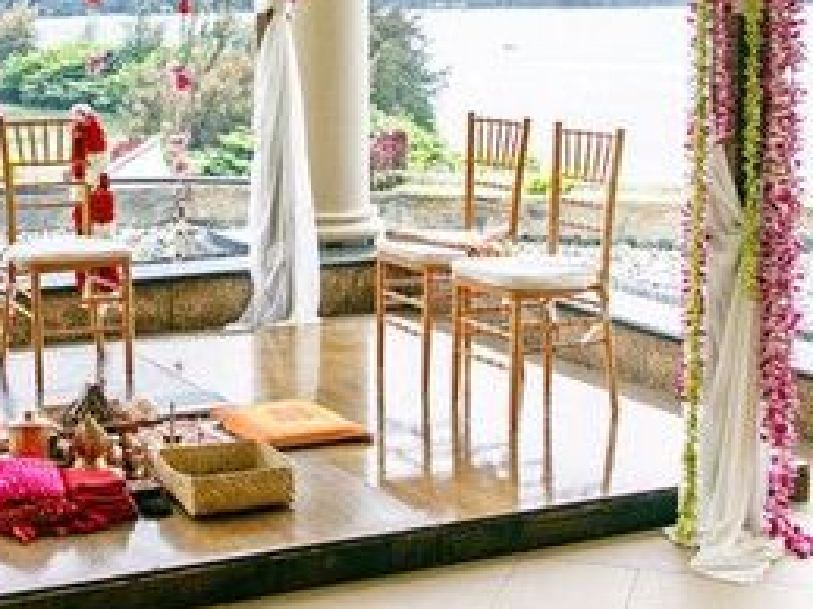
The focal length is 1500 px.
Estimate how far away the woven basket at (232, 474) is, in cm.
391.6
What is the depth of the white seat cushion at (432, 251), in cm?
500.4
